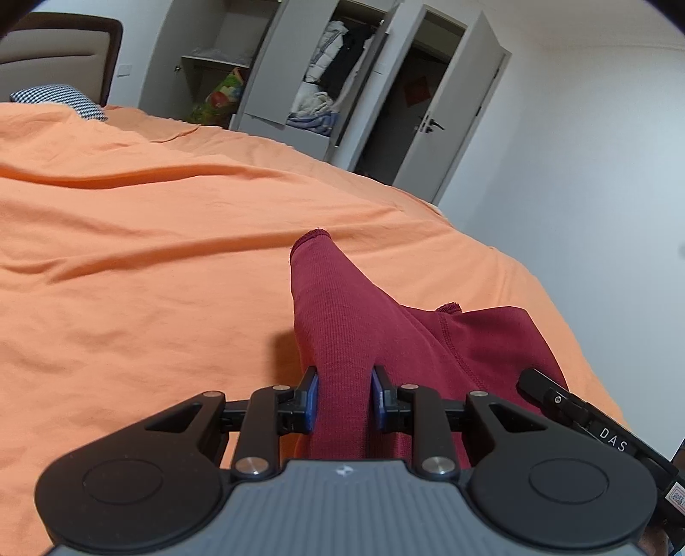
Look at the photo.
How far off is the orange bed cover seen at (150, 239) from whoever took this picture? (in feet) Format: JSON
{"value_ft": 1.1}

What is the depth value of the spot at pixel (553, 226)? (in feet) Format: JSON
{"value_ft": 5.9}

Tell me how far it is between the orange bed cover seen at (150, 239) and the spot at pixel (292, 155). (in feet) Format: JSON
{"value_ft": 3.9}

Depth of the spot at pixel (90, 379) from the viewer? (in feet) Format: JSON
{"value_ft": 0.6}

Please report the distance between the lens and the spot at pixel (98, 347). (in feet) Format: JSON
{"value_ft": 0.7}

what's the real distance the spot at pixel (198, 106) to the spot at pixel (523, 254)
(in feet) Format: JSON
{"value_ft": 10.8}

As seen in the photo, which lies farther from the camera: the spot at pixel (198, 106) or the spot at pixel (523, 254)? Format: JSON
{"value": "spot at pixel (198, 106)"}

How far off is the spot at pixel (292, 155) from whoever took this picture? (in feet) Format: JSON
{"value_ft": 4.4}

